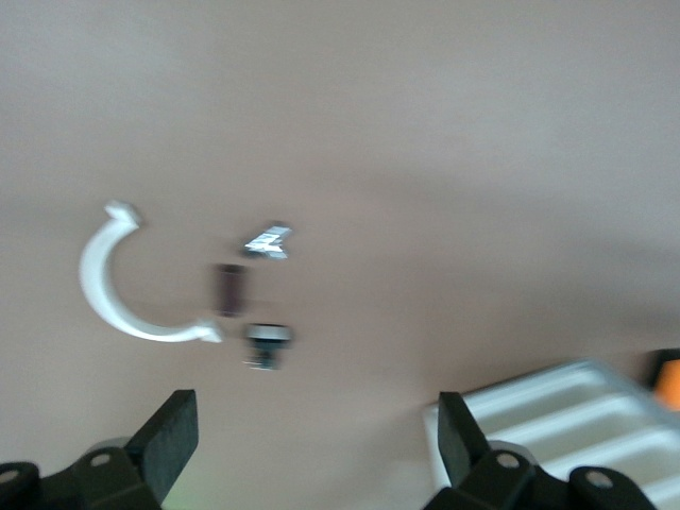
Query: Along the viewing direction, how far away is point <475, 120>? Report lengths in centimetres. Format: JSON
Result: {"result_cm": 51.0}
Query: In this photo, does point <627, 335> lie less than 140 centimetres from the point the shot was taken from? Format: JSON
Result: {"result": true}
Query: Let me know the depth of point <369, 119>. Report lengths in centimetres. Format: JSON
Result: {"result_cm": 48.6}
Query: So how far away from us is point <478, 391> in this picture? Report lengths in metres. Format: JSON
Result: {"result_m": 0.659}
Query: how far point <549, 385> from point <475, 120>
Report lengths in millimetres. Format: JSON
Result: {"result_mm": 430}
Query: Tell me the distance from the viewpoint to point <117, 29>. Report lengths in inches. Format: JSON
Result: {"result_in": 16.2}
